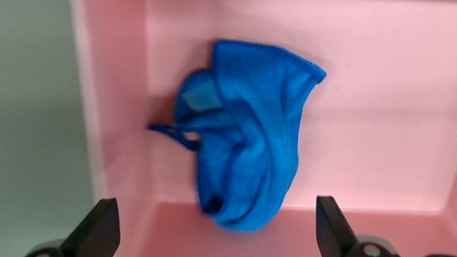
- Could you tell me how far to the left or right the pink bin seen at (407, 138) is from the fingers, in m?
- Right by 0.171 m.
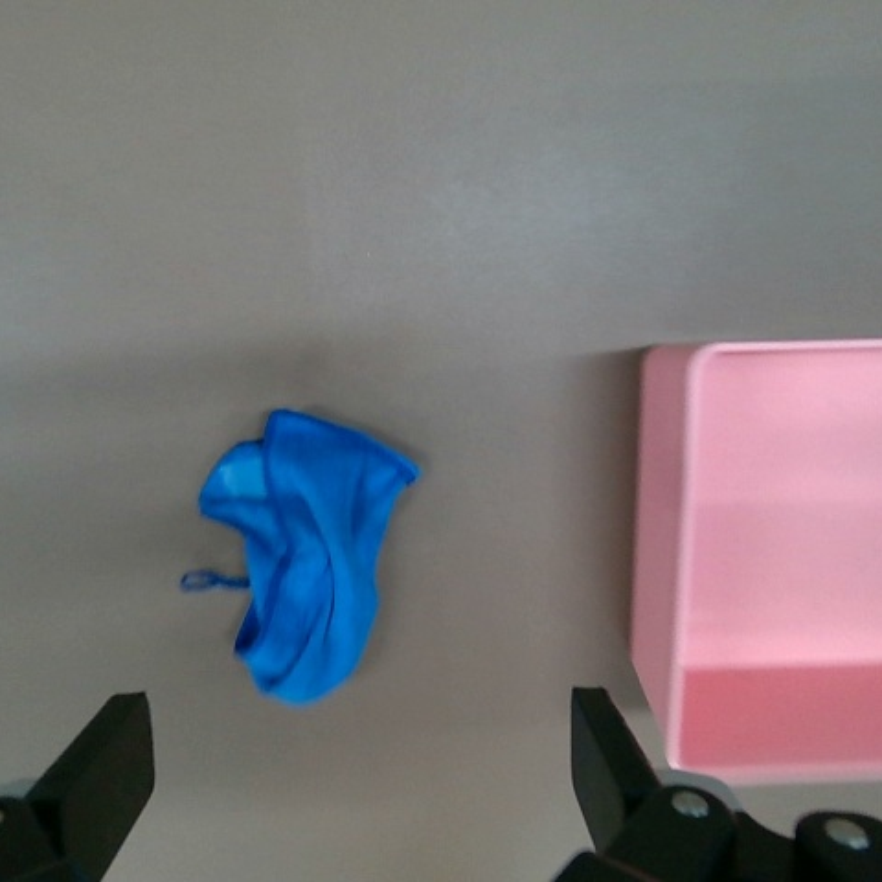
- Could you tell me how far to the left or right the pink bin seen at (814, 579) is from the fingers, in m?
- Right by 0.285 m.
